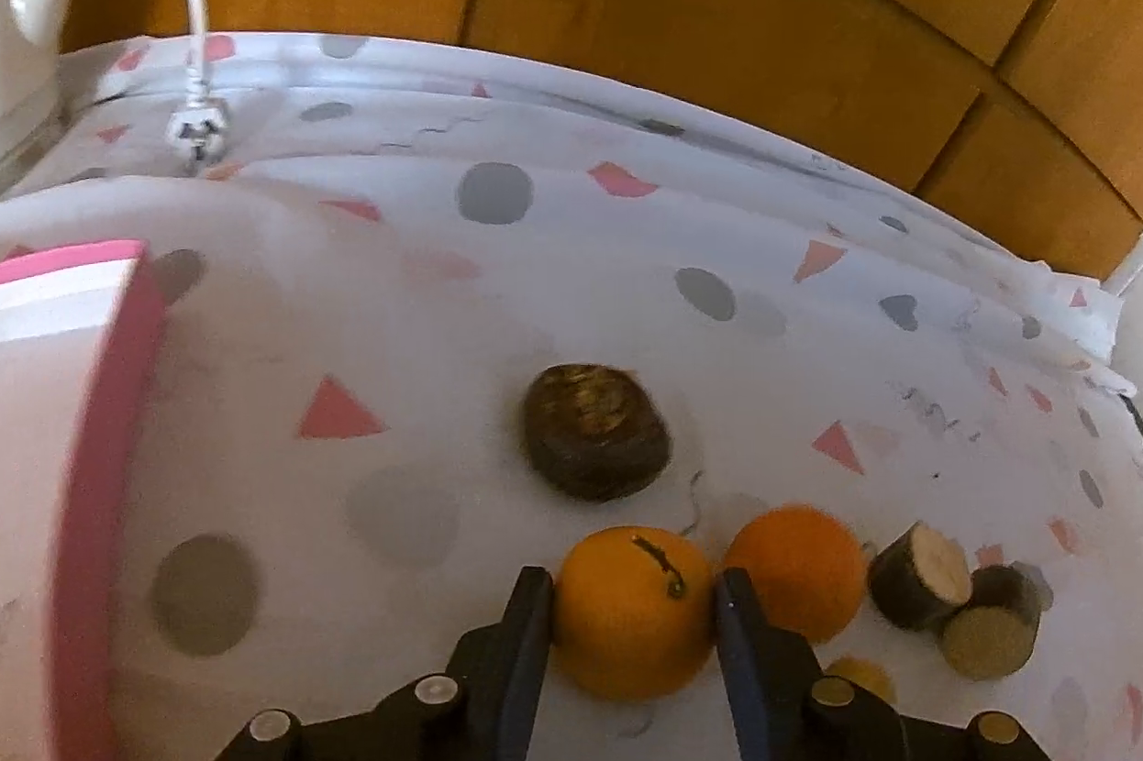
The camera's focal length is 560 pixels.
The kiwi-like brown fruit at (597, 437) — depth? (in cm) 15.0 centimetres or so.
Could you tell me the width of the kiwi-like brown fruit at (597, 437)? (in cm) Roughly 4.1 centimetres.
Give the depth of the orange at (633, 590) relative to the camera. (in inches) Maybe 4.3 inches.
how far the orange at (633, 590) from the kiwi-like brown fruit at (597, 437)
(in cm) Close to 5.1 centimetres.
